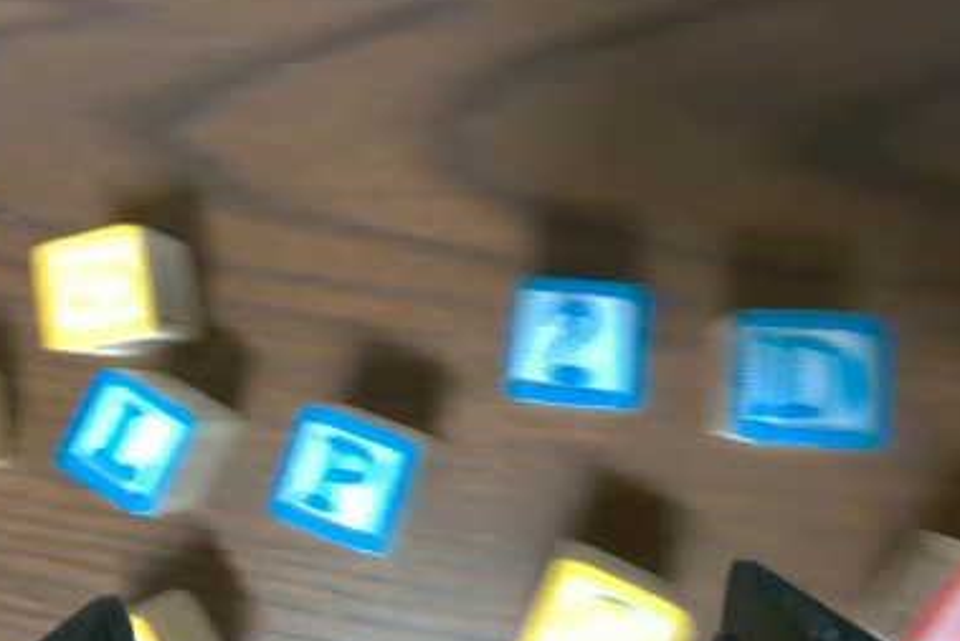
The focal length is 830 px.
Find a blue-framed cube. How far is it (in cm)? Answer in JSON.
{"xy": [583, 320], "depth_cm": 19.5}
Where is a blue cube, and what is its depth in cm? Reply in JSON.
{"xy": [809, 399], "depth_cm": 18.4}
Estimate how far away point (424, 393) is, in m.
0.232
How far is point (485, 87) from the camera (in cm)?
23.5
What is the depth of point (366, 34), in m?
0.244
